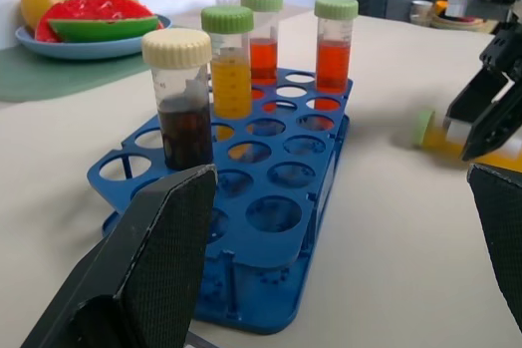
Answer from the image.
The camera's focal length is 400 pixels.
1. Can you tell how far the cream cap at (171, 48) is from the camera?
19.2 centimetres.
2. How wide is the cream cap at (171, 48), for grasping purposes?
3.3 centimetres.
